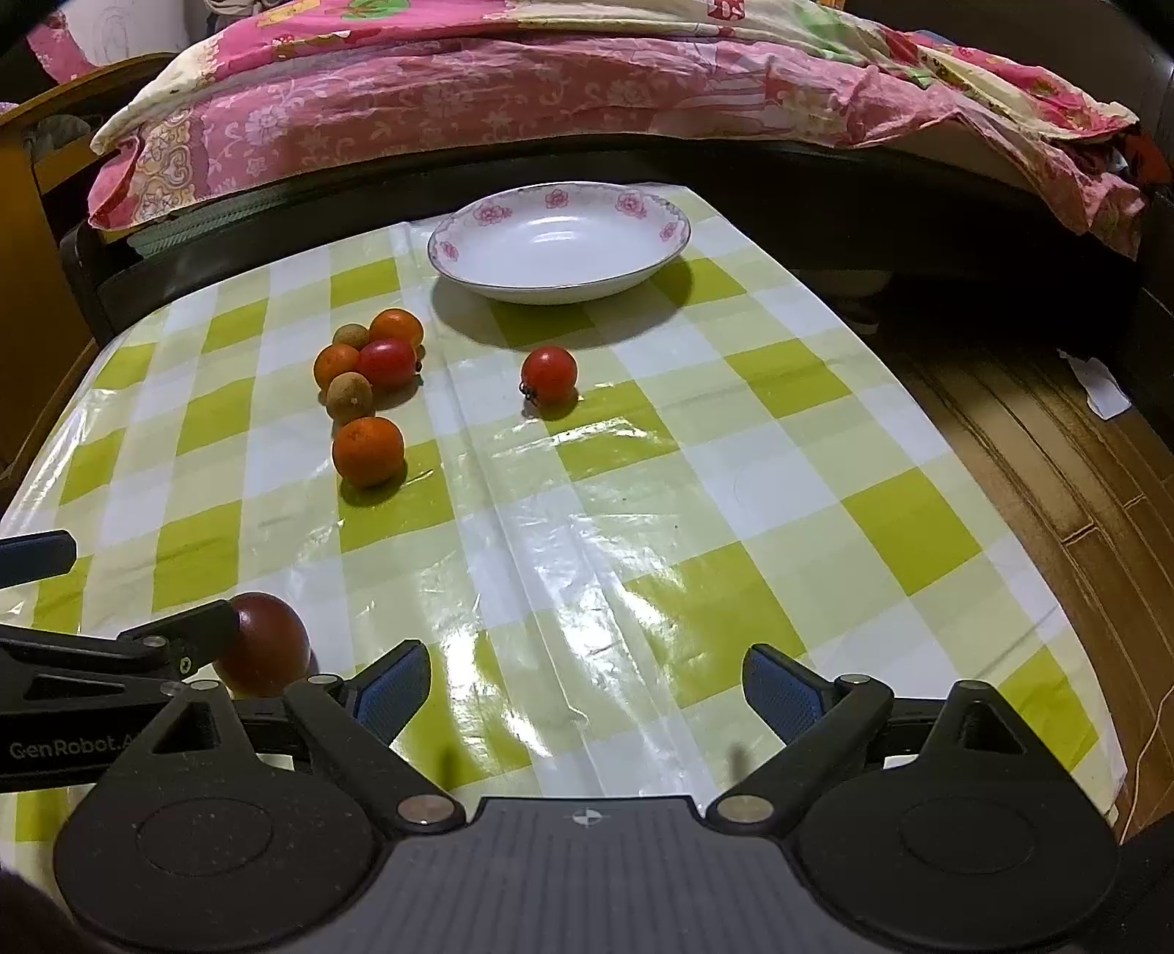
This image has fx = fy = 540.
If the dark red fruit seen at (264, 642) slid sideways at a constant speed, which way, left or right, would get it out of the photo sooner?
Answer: left
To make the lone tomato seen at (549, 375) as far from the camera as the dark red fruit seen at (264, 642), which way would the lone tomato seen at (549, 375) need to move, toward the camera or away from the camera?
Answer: toward the camera
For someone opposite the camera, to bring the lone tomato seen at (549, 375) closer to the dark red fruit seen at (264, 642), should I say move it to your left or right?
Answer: right
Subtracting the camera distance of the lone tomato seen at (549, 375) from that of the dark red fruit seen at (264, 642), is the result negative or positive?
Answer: negative
